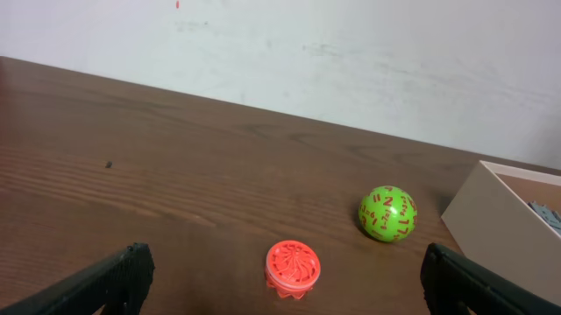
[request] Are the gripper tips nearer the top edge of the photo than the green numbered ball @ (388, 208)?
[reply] no
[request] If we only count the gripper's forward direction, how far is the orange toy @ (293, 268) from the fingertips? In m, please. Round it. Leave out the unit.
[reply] 0.12
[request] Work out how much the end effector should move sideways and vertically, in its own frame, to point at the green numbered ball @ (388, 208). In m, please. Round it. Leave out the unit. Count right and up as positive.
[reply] (0.12, -0.12)
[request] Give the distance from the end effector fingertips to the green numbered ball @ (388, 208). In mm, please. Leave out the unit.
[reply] 252
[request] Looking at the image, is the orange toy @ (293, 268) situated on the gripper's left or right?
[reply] right
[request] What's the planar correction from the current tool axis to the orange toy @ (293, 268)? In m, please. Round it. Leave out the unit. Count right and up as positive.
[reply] (0.01, -0.13)
